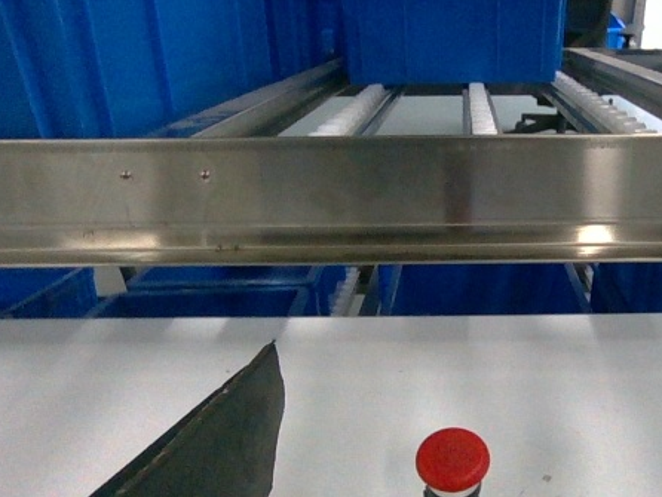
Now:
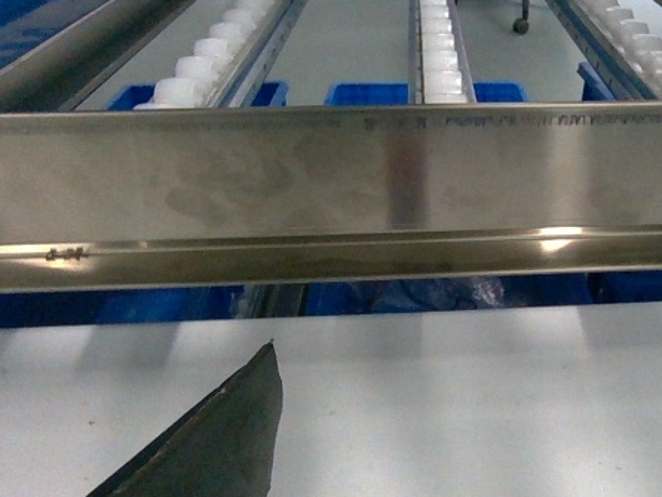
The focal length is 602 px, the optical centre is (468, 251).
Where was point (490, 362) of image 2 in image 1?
[520, 345]
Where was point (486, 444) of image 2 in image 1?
[515, 392]
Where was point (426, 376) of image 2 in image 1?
[471, 351]
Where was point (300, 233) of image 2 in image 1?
[391, 222]
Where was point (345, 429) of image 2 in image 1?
[410, 380]
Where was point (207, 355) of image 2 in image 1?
[309, 335]
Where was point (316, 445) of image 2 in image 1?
[389, 388]
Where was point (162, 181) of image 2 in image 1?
[310, 181]
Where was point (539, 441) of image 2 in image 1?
[556, 392]
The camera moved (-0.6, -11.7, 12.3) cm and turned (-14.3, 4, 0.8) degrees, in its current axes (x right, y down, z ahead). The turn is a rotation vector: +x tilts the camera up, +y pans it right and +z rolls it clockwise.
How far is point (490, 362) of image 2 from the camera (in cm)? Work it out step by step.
Match in image 1: (520, 345)
Lens distortion: small
Corrected for the turn = (520, 345) rotated by (14.3, -4, -0.8) degrees = (478, 193)
Shift in y = 193 - 362 = -169 px
Pixels from centre = 193 - 251 = -58 px
Depth = (focal length * move down - pixels from centre * move ahead) / shift = (602 * (-11.7) - (-58) * 12.3) / (-169) = (-7043.4 - (-713.4)) / (-169) = -6330 / (-169) = 37.5 cm
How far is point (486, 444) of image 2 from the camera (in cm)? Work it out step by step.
Match in image 1: (515, 392)
Lens distortion: small
Corrected for the turn = (515, 392) rotated by (14.3, -4, -0.8) degrees = (473, 239)
Shift in y = 239 - 444 = -205 px
Pixels from centre = 239 - 251 = -12 px
Depth = (focal length * move down - pixels from centre * move ahead) / shift = (602 * (-11.7) - (-12) * 12.3) / (-205) = (-7043.4 - (-147.6)) / (-205) = -6895.8 / (-205) = 33.6 cm
